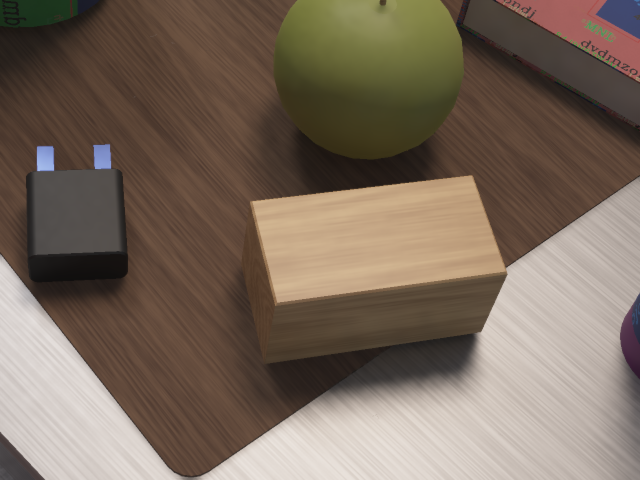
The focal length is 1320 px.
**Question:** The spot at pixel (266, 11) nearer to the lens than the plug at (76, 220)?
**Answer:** No

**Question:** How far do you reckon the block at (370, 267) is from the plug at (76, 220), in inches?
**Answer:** ~4.4 inches

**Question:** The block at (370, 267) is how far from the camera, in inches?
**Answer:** ~18.4 inches

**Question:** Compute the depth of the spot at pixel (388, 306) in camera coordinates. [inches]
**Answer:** ~18.7 inches

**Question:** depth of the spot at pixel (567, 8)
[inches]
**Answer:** ~22.7 inches

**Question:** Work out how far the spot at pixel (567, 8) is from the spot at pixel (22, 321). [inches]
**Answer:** ~10.6 inches

